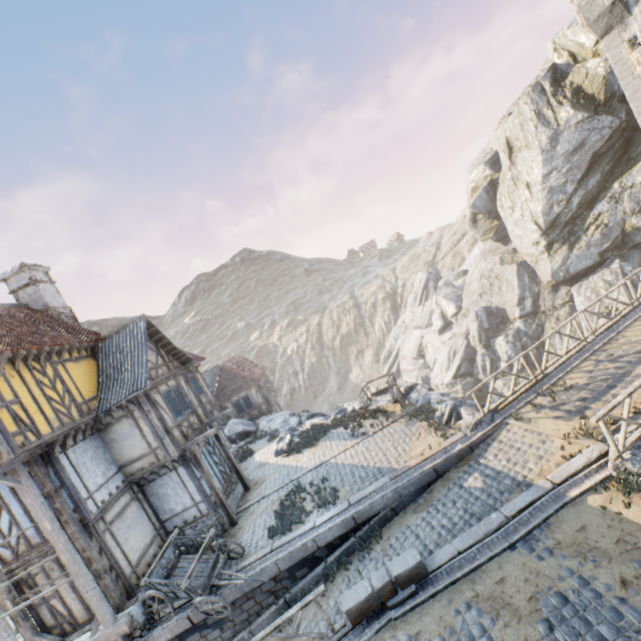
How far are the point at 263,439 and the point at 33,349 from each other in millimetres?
15388

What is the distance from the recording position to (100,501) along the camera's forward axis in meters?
11.3

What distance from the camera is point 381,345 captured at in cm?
5403

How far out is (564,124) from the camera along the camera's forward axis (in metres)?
21.4

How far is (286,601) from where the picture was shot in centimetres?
1045

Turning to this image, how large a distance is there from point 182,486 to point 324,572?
6833 mm

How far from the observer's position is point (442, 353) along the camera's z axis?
36.2 m

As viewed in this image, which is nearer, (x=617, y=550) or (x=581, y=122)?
(x=617, y=550)

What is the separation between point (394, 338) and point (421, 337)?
8.71m

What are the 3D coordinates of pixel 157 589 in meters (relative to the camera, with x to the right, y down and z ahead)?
(-5.20, 8.59, 10.23)

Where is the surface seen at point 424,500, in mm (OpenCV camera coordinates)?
(3396, 5890, 10500)

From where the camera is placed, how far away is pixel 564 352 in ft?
41.2

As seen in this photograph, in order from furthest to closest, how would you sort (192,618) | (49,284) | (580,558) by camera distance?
(49,284), (192,618), (580,558)

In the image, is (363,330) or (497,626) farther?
(363,330)

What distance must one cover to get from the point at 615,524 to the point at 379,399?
10.7 m

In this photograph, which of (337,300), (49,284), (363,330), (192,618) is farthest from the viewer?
(337,300)

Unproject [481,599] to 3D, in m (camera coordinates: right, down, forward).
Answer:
(3.19, 5.53, 6.36)

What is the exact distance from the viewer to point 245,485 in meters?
16.3

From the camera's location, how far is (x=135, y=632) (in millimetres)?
10062

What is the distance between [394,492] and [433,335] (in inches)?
1267

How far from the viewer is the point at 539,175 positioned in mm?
23391

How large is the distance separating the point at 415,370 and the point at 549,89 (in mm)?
30066

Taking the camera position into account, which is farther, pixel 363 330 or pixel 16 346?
pixel 363 330
